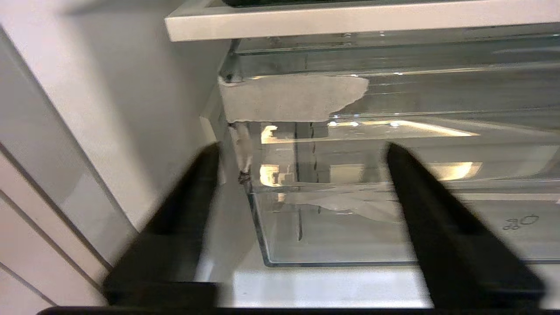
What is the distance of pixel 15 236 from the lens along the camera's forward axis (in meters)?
0.174

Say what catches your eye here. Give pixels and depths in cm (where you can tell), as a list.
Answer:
- white tape scrap (288,98): 11.4 cm
- fridge drawer (393,245)

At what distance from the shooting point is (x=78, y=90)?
3.59 inches

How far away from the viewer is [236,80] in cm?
11.2

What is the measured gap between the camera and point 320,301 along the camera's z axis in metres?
0.190

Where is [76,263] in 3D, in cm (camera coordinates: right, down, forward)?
(-14.3, 7.5, 19.5)

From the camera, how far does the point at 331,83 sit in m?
0.111

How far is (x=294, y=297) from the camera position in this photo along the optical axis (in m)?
0.194

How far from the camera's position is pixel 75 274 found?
0.201 meters

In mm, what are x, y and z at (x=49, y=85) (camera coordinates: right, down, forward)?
(-73, -22, 88)

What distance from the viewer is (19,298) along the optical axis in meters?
0.212
